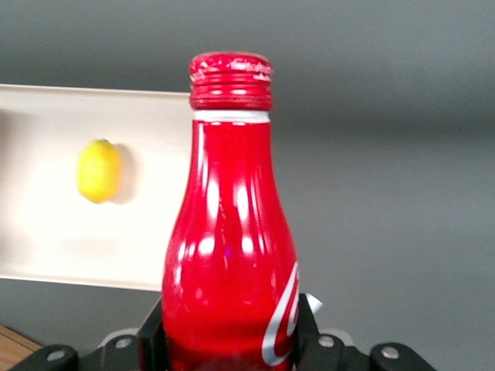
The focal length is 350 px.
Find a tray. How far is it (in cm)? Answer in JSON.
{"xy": [50, 235], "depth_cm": 47.7}
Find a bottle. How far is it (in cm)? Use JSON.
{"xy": [230, 296], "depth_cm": 11.3}
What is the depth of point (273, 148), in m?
0.462
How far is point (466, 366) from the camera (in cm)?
46.3
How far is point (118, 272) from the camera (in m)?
0.474
